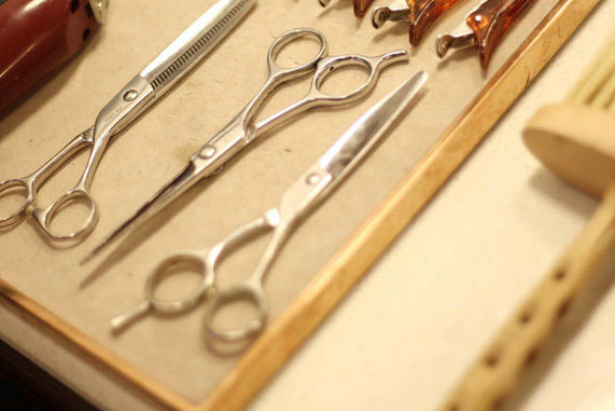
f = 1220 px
**distance camera the hairdressing scissors seen at (259, 128)
Give it in mm. Digits only.**
492

